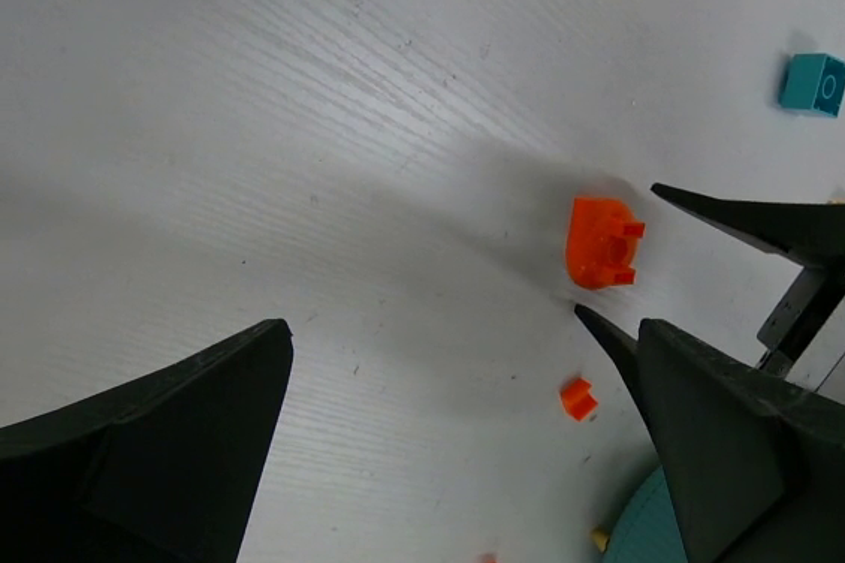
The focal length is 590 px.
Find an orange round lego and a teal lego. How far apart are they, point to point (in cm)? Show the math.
Orange round lego: at (606, 234), depth ≈ 28.1 cm
Teal lego: at (815, 81), depth ≈ 33.0 cm
Offset across the image ≈ 15.8 cm
Depth offset = 33.0 - 28.1 = 4.9 cm
Straight-line distance = sqrt(offset across the image^2 + depth offset^2) = sqrt(15.8^2 + 4.9^2) = 16.5 cm
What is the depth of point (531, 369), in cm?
29.7
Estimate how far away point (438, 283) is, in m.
0.253
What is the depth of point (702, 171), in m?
0.329
